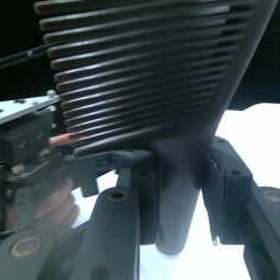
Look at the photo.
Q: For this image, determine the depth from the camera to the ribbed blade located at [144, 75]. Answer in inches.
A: I'd estimate 2.6in.
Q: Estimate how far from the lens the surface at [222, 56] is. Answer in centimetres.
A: 6.5cm, roughly.
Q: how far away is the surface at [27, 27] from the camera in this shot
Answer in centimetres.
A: That's 109.5cm.
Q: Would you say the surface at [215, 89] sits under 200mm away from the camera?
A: yes
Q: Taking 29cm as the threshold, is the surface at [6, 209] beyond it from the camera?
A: no
